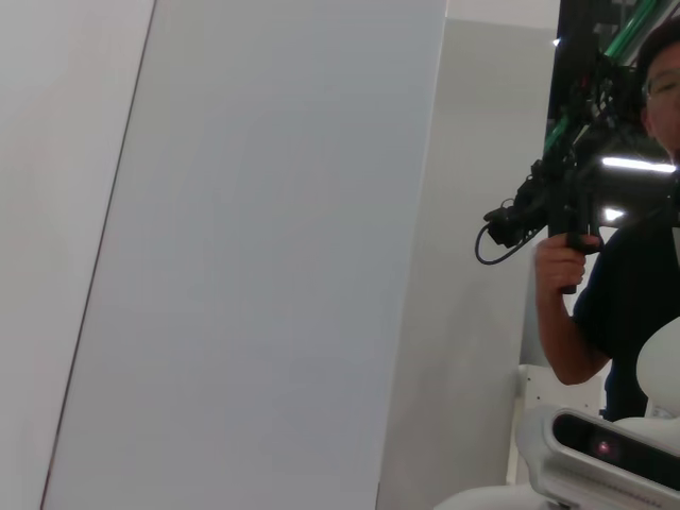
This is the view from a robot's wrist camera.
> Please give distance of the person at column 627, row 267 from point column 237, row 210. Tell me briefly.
That's roughly 0.630 m.
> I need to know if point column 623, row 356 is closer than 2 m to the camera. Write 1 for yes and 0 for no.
1
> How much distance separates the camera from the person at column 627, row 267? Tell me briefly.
The person at column 627, row 267 sits about 1.033 m away.
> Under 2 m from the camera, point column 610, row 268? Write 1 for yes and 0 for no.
1
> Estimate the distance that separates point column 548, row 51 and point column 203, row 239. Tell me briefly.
My estimate is 1.252 m.
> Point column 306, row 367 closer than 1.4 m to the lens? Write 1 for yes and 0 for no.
1
